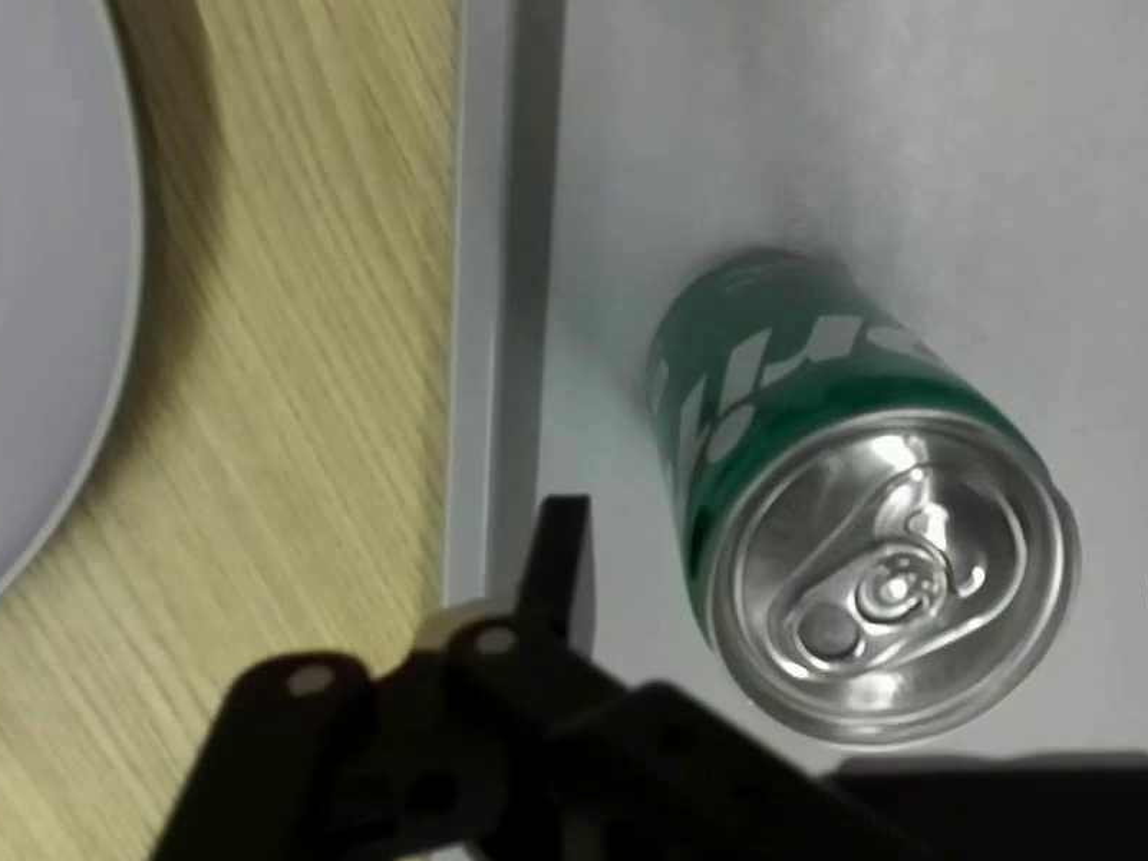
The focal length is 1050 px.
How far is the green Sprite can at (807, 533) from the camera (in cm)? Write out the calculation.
Real size ≈ 5.3 cm
Edge pixels: (709, 643), (953, 372)
Size in the image = sqrt((953 - 709)^2 + (643 - 372)^2) = 365 px
Depth = focal length * real size / size in the image = 1050 * 5.3 / 365 = 15.2 cm
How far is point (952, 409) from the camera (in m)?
0.144
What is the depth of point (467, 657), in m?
0.113
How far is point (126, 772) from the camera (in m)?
0.266
